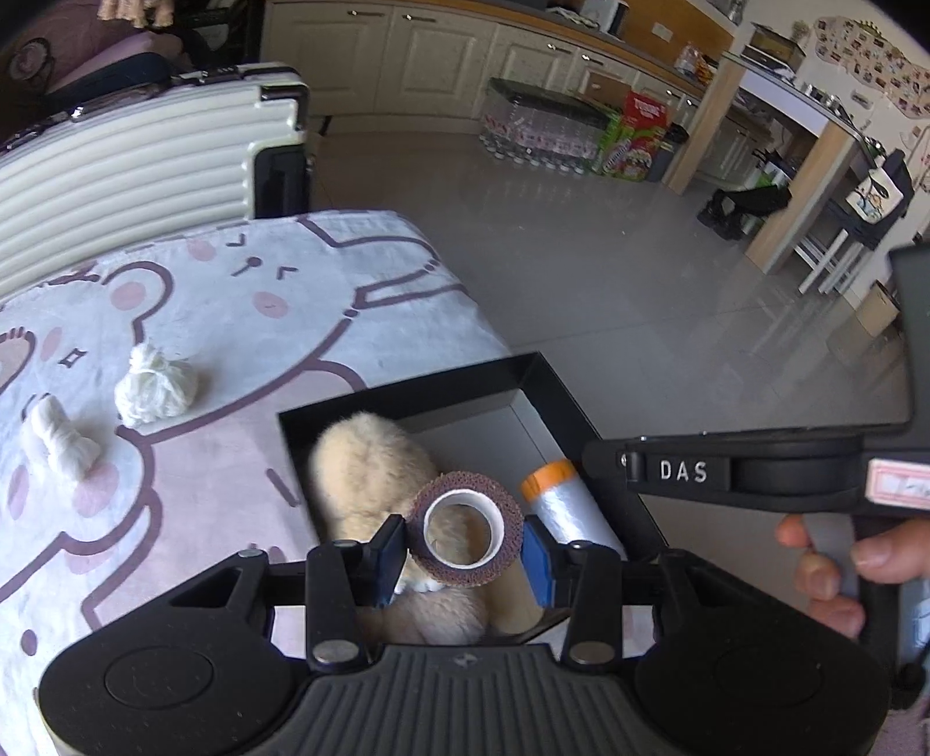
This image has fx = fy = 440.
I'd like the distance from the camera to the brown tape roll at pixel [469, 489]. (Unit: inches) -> 5.3in
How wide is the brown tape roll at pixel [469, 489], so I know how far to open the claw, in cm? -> 3.6cm
